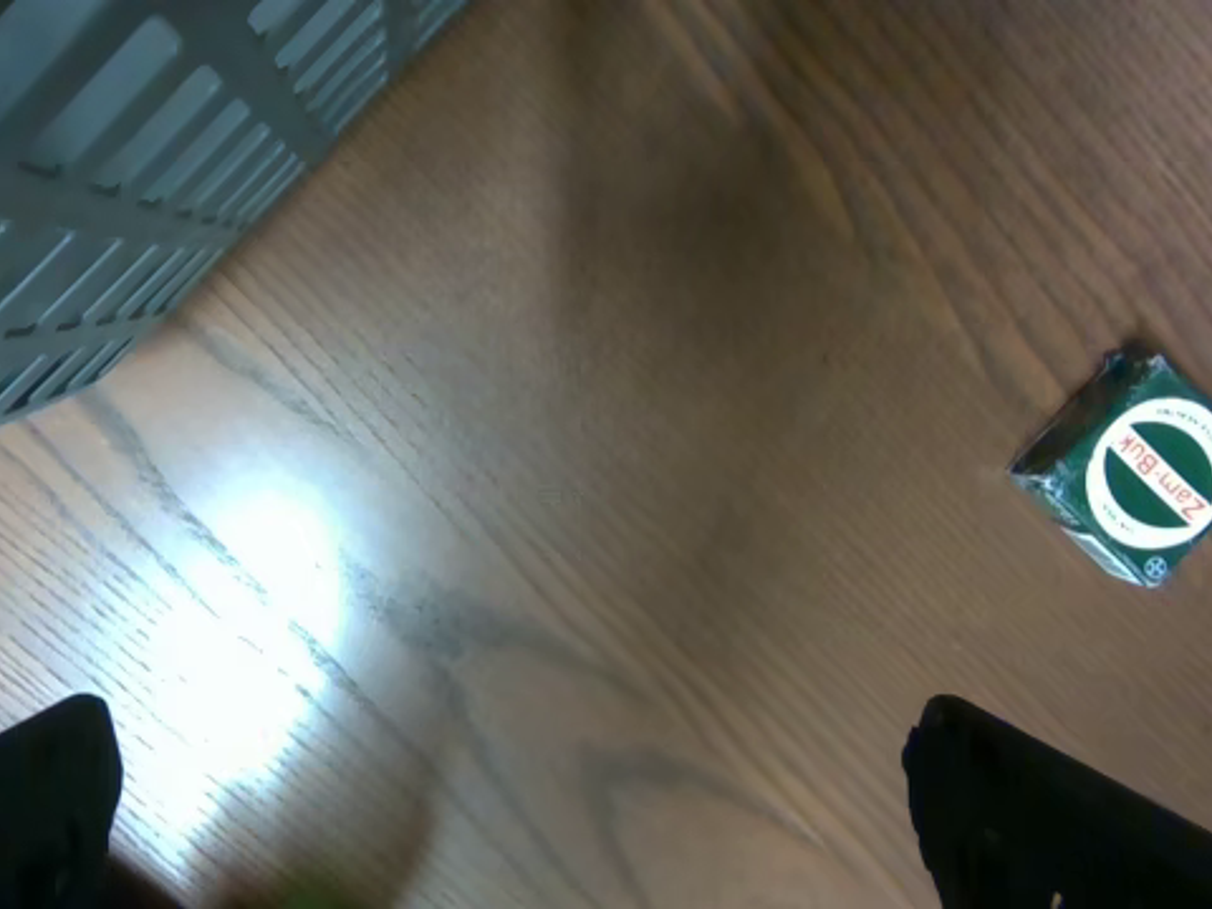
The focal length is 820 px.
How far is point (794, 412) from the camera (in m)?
0.313
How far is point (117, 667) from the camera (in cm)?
31.7
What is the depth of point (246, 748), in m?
0.324
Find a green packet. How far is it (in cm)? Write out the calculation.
Position in the image: (1137, 468)
Endpoints: (1070, 535), (1206, 399)
Span in the image = √((1206 - 1070)² + (535 - 399)²) = 192 px
Physical span ≈ 6.7 cm
Distance from the camera = focal length × physical span / span in the image = 820 × 6.7 / 192 = 28.6 cm
